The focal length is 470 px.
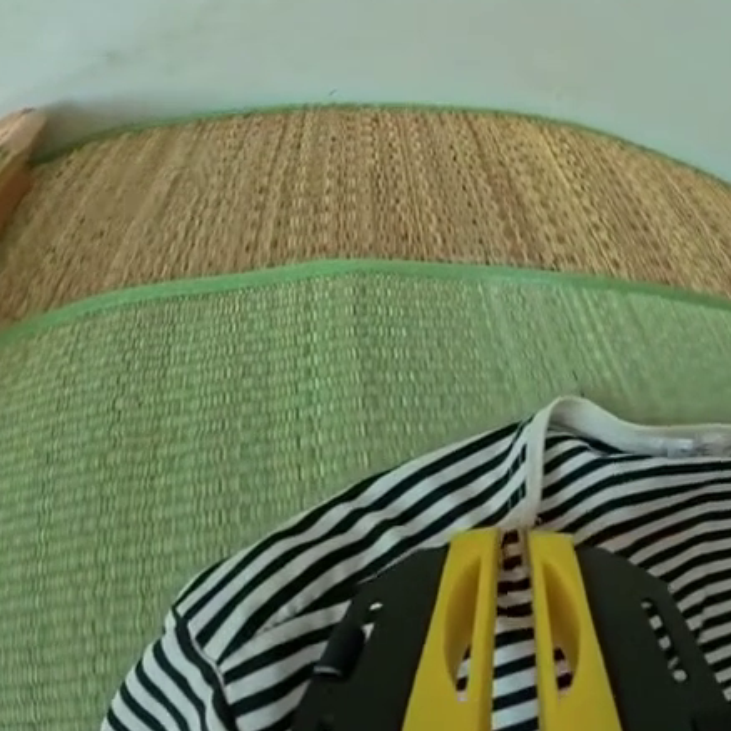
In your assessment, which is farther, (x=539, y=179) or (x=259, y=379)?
(x=539, y=179)

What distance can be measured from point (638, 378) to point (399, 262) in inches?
7.68

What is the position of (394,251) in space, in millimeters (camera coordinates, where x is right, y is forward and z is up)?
(19, 381, 89)

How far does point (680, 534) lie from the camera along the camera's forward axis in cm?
21.8

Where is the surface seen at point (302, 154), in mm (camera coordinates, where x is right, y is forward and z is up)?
(-72, 488, 217)

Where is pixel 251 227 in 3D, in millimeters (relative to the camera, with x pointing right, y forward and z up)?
(-95, 399, 115)

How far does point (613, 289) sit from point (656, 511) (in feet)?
0.70

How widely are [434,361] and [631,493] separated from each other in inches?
5.76

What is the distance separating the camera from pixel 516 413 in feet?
0.92

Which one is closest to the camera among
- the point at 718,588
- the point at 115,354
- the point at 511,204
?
the point at 718,588

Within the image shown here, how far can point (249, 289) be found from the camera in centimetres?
34.8

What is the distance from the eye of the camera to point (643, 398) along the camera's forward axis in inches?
11.65

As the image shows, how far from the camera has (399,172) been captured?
0.47 meters

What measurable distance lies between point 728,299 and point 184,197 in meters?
0.53

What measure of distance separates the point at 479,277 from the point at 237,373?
0.612 ft

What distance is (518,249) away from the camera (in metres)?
0.40

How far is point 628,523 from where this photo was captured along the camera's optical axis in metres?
0.22

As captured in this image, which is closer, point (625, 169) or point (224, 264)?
point (224, 264)

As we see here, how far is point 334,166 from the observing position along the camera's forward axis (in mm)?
471

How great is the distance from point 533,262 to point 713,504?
0.787ft

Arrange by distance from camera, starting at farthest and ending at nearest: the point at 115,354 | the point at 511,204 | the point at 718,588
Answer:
the point at 511,204
the point at 115,354
the point at 718,588

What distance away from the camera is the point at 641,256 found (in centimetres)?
41.8

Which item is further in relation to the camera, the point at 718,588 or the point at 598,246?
the point at 598,246
